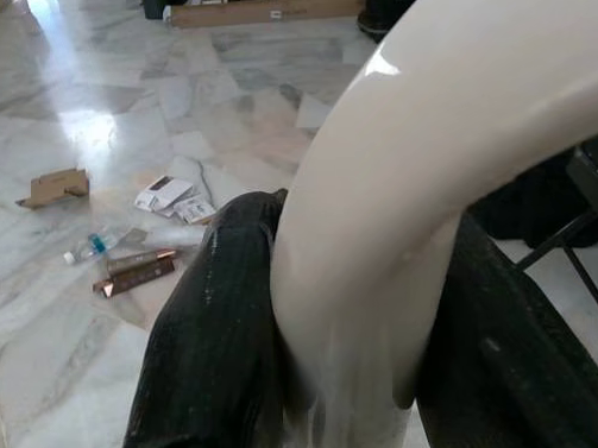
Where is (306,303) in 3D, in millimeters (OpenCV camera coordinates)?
(1, 9, 58)

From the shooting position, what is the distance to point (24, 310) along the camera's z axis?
3.327 ft

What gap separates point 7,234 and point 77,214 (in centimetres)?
17.3

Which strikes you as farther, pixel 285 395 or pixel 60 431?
pixel 60 431

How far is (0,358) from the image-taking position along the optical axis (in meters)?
0.93

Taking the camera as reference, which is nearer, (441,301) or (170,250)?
(441,301)

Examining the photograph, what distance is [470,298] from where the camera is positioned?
6.2 centimetres

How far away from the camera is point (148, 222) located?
1192mm

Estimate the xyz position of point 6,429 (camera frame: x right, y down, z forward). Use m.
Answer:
(-0.516, 0.363, 0.835)

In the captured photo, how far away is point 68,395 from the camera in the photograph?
87.6 cm

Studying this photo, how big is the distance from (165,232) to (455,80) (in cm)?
113.6

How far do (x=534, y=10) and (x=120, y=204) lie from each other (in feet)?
4.27

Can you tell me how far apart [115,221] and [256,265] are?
123.4 cm

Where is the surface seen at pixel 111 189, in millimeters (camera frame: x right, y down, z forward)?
(-516, -96, 1306)

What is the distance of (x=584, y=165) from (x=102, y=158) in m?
1.22

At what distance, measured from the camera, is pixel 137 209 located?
48.75 inches

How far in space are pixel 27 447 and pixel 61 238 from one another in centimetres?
51.5

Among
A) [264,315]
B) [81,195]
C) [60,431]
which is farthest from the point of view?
[81,195]

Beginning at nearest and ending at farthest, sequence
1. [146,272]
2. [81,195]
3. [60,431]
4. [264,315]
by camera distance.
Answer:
[264,315] < [60,431] < [146,272] < [81,195]

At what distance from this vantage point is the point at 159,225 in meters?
1.17

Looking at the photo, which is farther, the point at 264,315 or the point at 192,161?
the point at 192,161

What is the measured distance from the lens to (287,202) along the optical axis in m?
0.06

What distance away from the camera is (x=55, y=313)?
1.01m
